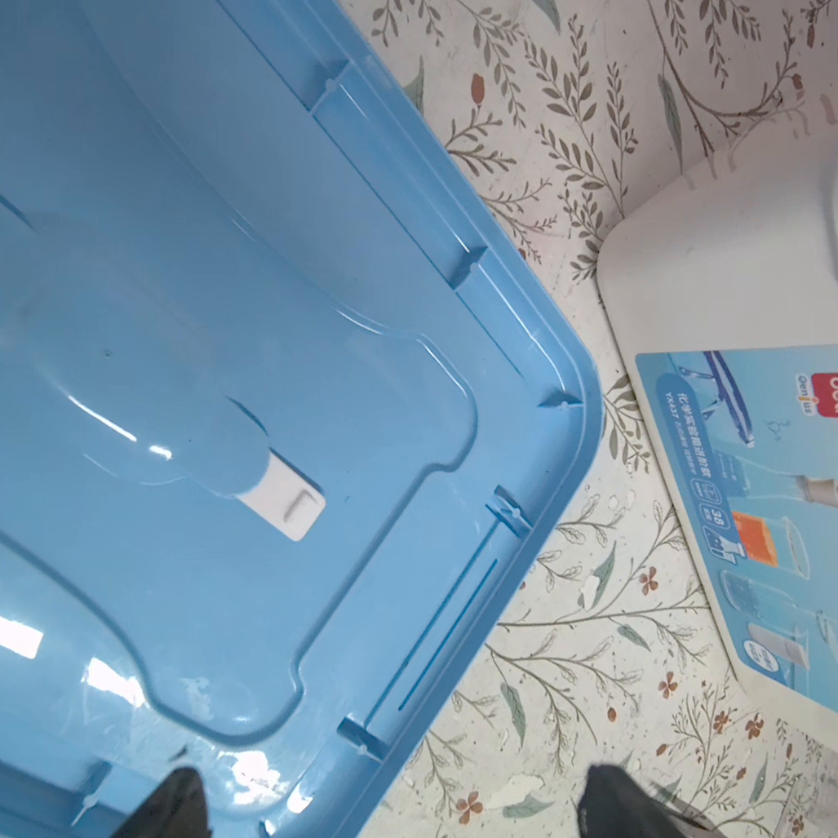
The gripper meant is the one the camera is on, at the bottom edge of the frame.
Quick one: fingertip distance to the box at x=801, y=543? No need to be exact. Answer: 0.21 metres
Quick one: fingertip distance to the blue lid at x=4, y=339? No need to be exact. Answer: 0.16 metres
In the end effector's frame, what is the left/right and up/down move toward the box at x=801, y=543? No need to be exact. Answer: right: 0.16 metres, down: 0.03 metres
